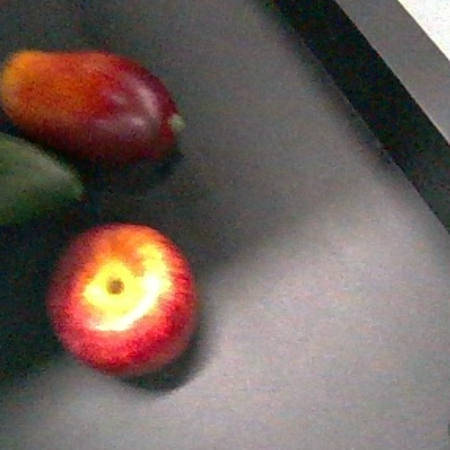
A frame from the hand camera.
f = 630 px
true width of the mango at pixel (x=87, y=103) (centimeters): 7
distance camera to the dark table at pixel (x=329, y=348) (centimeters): 33
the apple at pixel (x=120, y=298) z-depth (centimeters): 31
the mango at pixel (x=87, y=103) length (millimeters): 108
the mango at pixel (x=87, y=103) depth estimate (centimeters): 35
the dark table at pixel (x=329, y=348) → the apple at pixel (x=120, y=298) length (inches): 5
